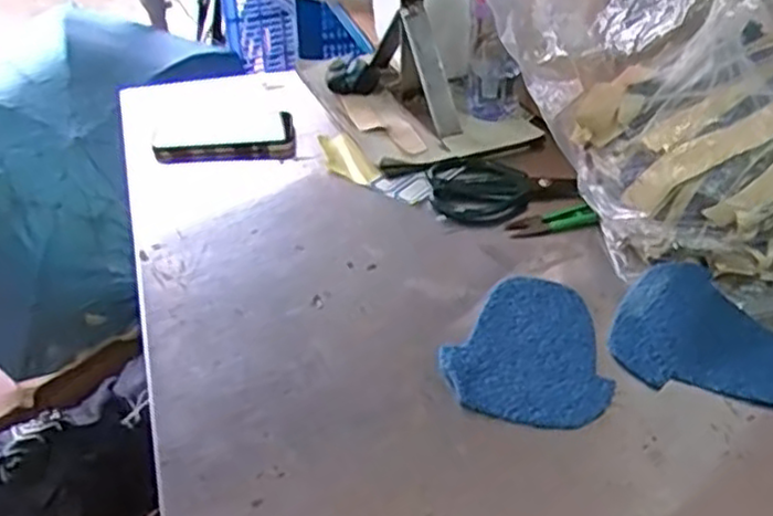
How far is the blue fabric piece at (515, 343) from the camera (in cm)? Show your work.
Opposite edges: (437, 353), (596, 353)
Actual span: about 12.4 cm
Span in pixels = 596 - 437 = 159 px
Focal length: about 770 px
Distance = focal length * actual span / span in pixels = 770 * 12.4 / 159 = 60.1 cm
